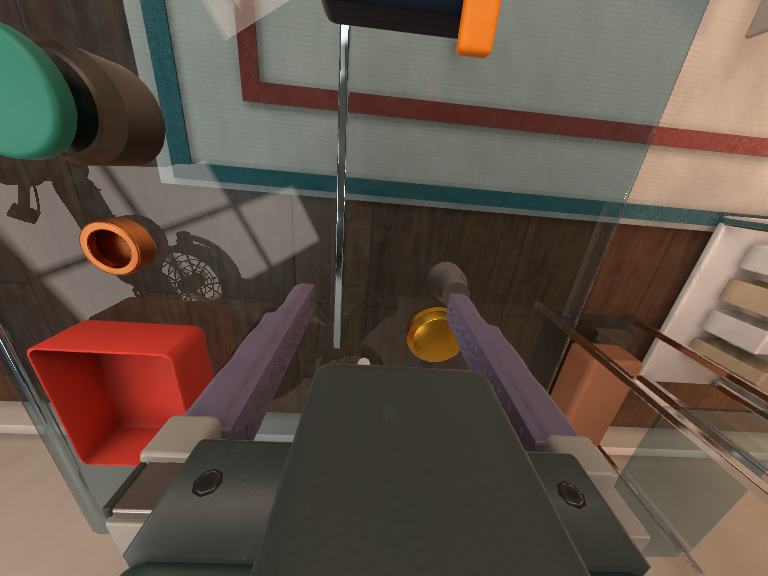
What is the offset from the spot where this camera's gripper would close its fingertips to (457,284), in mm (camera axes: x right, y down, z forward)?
(67, -11, 81)

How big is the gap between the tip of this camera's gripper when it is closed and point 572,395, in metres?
1.219

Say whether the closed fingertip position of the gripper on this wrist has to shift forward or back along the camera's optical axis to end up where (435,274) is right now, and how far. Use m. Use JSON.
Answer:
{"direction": "forward", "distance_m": 0.105}

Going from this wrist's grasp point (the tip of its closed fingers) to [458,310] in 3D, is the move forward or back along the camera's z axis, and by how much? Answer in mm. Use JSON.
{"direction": "back", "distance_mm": 20}

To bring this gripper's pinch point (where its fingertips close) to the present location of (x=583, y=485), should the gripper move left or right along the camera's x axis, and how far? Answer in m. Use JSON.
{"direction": "right", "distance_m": 0.040}

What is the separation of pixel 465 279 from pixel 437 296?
0.103 feet

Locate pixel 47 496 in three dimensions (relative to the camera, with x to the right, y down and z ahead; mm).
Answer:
(-1178, 730, 968)

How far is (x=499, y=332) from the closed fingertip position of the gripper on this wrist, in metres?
0.069

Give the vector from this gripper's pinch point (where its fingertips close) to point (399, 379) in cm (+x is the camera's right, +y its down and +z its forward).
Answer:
(0.4, 0.7, -12.2)

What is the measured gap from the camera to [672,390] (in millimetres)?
1332

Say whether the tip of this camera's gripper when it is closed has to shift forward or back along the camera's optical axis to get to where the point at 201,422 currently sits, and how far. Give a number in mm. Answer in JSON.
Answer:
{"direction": "back", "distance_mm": 100}

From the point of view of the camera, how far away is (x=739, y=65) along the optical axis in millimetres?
814

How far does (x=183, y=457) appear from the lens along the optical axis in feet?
0.202

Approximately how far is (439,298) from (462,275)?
3.1cm

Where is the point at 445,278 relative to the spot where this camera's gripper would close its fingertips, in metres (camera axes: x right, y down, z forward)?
(0.059, -0.017, 0.092)

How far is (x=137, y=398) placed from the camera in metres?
0.343

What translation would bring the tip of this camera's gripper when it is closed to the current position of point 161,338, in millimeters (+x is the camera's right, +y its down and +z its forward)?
(-223, 43, 111)

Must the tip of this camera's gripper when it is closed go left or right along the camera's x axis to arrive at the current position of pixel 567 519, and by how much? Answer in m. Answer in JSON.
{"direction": "right", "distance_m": 0.034}

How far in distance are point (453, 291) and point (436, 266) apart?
4.3 cm

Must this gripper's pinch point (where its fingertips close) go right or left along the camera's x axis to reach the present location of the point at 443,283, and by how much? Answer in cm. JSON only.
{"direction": "right", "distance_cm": 5.7}
